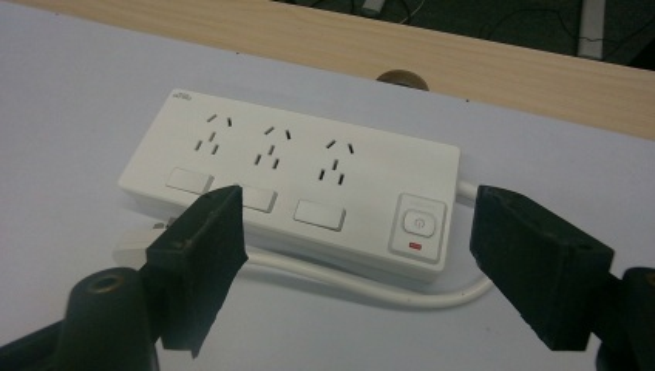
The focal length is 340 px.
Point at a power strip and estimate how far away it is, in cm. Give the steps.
Location: (348, 186)
Endpoints: (137, 148), (450, 215)
Span in pixels = sqrt((450 - 137)^2 + (215 - 148)^2) = 320 px
Actual span ≈ 21.0 cm
Distance from the camera = focal length * actual span / span in pixels = 340 * 21.0 / 320 = 22.3 cm
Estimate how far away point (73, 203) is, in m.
0.24
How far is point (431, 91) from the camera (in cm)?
29.6
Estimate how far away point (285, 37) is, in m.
0.34
